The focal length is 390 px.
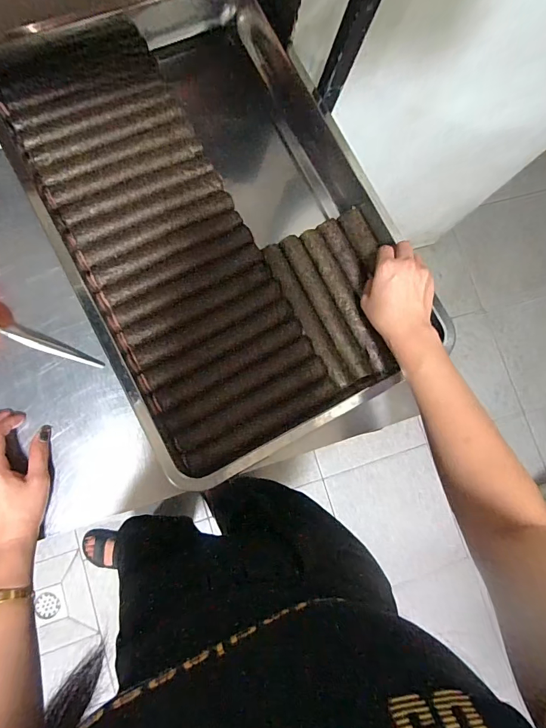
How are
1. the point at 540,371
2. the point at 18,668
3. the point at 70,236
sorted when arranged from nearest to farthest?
1. the point at 18,668
2. the point at 70,236
3. the point at 540,371

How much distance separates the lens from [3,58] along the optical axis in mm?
463

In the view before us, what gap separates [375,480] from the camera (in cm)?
134.5

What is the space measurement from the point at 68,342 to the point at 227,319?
0.20 meters

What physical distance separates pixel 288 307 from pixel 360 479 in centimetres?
100.6

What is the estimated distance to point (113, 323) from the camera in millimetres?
449

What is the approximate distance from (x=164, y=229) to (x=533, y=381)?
1.54 m

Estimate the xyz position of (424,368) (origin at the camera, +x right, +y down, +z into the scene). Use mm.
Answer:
(152, 6, 415)

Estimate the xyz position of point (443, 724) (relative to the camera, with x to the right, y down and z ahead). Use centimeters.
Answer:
(7.1, 15.2, 16.5)

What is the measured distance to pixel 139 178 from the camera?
49.5 cm

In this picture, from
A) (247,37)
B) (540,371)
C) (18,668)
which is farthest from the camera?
(540,371)

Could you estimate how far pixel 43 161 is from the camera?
0.47 m

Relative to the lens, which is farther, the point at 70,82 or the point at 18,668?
the point at 70,82

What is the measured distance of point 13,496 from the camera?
1.222 feet

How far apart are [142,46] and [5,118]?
0.20 meters

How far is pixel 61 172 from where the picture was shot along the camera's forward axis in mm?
470

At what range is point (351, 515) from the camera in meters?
1.32

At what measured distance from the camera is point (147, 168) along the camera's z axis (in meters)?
0.50

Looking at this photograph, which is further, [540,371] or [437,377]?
[540,371]

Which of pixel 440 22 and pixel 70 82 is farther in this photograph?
pixel 440 22

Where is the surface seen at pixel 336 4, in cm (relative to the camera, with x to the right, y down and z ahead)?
(7.3, -42.9, 50.3)

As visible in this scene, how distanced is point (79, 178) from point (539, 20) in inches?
29.17

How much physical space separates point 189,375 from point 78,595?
1044 mm
